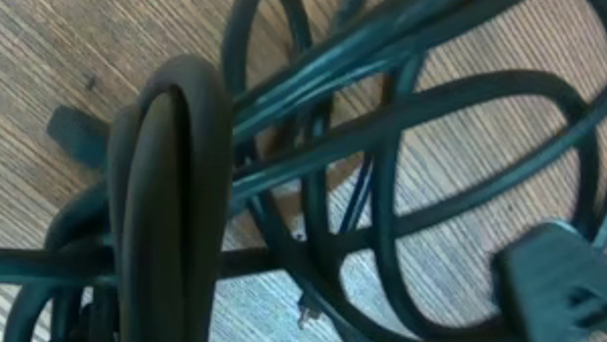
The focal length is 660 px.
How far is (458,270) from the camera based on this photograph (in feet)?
0.958

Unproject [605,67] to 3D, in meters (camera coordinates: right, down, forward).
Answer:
(0.114, -0.040, 0.281)

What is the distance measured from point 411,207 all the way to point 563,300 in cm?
11.2

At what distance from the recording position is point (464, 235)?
0.936 ft

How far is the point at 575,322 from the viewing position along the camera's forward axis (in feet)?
0.511

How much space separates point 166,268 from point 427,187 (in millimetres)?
208

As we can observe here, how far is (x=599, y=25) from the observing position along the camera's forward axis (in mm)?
270

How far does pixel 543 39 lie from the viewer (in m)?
0.263

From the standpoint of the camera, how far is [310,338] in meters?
0.273

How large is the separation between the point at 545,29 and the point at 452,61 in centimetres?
3.8

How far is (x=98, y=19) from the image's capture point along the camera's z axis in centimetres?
18.9

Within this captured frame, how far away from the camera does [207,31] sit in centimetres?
20.6

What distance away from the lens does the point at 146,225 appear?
70 mm

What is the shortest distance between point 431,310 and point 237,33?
15.5cm

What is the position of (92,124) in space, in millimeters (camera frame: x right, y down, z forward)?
(-67, -15, 200)

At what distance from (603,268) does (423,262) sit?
0.405ft

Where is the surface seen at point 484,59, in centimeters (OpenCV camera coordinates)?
(6.3, -4.0, 25.5)

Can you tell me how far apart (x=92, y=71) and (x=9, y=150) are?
0.036 metres

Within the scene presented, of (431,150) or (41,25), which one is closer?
(41,25)
